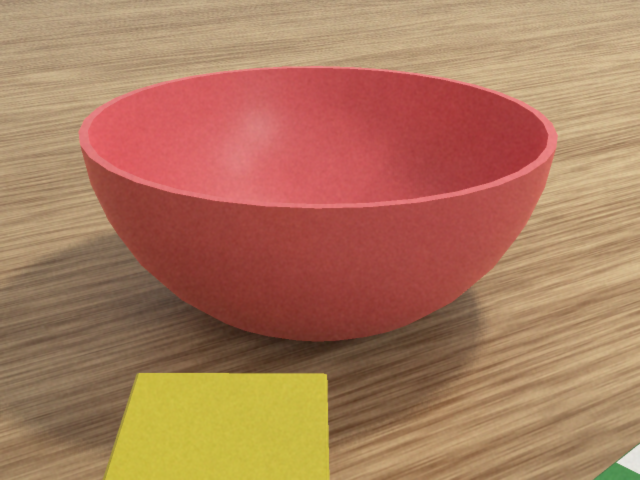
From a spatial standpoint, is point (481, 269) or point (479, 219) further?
point (481, 269)

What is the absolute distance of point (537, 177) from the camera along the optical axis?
0.944ft

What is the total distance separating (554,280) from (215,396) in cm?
19.1

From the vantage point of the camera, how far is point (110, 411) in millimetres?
281

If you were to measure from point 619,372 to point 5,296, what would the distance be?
216 mm

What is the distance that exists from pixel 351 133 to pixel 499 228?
130mm

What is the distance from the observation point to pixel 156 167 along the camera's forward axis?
14.36 inches

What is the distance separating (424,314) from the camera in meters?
0.302

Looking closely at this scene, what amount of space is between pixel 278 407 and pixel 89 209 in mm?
244

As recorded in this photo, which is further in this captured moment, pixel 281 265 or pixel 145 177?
pixel 145 177

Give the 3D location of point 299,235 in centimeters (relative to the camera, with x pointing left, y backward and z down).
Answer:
(0.6, -25.7, -0.1)

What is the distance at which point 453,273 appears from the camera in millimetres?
282

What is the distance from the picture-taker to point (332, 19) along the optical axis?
840 mm

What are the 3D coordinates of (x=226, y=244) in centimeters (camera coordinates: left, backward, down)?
(2.6, -26.3, 0.1)

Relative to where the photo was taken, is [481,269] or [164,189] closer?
[164,189]

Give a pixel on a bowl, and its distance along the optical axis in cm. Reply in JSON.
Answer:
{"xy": [317, 162], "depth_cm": 39.9}

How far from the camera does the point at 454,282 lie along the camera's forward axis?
288mm

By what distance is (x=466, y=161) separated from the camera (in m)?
0.372
